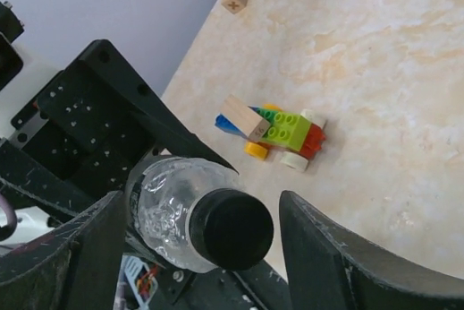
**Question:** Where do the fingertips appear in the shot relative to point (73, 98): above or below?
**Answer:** below

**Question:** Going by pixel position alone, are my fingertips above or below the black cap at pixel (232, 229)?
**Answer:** above

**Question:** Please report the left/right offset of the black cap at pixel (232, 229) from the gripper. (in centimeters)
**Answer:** right: 1.1

